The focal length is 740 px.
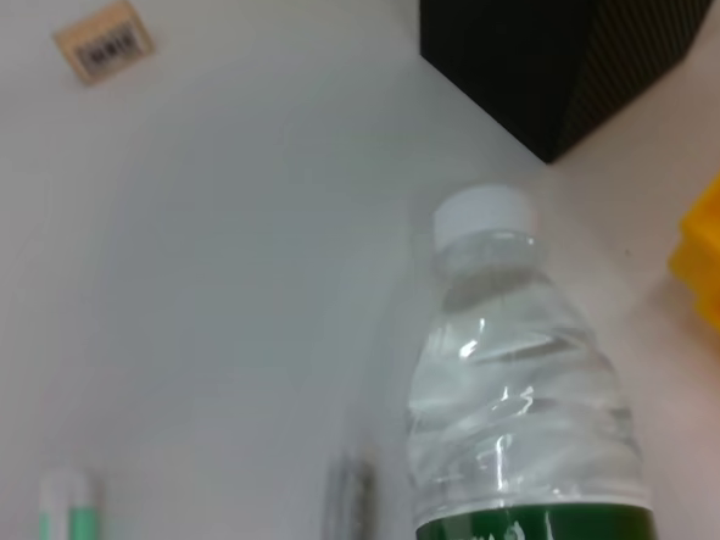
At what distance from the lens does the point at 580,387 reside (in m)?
0.172

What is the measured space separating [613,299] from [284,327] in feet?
0.351

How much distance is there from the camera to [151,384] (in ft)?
0.787

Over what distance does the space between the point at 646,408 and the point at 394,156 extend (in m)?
0.119

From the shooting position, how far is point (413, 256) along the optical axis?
25.1 cm

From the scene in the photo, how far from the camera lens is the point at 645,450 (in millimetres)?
218

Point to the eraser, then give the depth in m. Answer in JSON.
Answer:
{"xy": [105, 39], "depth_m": 0.280}

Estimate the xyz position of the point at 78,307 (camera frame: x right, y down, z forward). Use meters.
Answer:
(-0.096, 0.013, 0.254)

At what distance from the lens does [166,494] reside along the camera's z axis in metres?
0.225

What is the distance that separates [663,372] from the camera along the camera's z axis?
8.93 inches

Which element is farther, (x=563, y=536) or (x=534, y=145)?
(x=534, y=145)

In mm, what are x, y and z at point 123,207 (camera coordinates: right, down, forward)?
(-86, -23, 269)

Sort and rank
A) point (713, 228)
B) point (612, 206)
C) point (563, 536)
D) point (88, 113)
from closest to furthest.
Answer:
point (563, 536)
point (713, 228)
point (612, 206)
point (88, 113)

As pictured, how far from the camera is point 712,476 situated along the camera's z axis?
8.39 inches

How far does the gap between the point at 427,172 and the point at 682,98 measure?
0.095 m

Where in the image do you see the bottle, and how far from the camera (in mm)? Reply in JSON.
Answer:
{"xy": [522, 404], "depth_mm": 169}

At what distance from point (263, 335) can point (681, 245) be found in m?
0.129

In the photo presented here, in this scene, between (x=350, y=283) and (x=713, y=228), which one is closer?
(x=713, y=228)

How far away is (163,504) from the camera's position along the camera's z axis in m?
0.223
